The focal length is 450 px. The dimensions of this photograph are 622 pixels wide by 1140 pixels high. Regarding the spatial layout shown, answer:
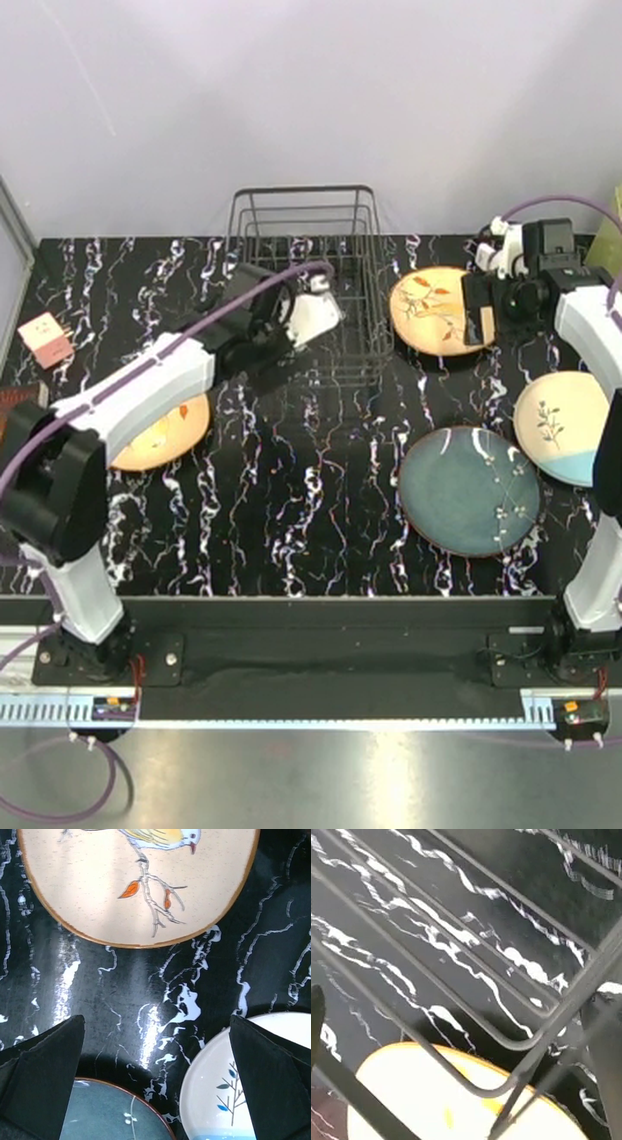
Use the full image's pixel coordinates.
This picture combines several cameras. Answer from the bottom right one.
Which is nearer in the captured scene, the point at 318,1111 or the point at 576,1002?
the point at 576,1002

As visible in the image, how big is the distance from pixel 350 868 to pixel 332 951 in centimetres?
6.9

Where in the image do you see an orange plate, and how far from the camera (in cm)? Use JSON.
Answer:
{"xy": [468, 1134], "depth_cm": 32.8}

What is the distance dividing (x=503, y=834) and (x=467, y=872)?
0.106 feet

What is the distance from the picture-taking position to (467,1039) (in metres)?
0.306

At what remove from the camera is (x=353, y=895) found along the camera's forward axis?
31.0cm

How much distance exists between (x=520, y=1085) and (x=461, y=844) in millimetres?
145

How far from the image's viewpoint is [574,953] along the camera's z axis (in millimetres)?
247

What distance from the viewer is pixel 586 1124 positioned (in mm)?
284

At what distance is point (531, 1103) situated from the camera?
0.270m

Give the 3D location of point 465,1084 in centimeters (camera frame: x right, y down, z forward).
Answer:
(0.0, 6.5, 30.2)

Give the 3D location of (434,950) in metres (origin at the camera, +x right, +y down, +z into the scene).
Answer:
(-0.021, -0.023, 0.293)

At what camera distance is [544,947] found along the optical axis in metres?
0.255

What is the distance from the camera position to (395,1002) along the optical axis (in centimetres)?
32.6

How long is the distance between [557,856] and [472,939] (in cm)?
7.3

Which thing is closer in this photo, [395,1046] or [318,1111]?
[395,1046]

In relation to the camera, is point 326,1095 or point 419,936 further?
point 326,1095

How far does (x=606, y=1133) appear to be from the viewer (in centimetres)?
28.0
